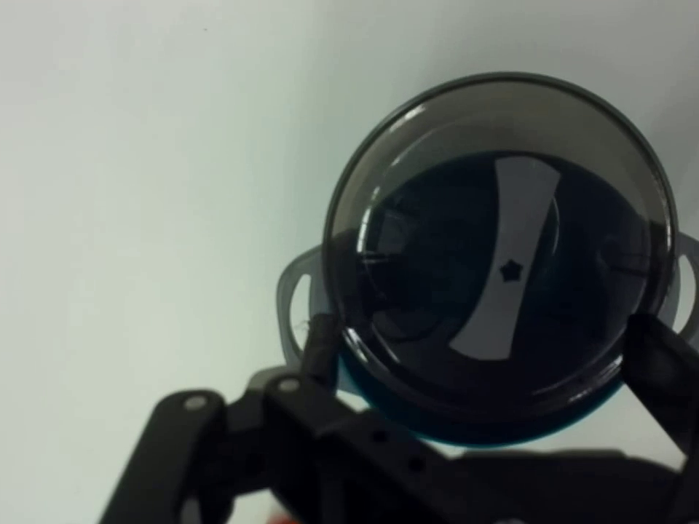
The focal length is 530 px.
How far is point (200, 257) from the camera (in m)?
0.262
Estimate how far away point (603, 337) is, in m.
0.172
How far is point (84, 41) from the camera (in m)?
0.224
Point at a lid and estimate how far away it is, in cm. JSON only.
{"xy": [500, 247], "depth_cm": 15.6}
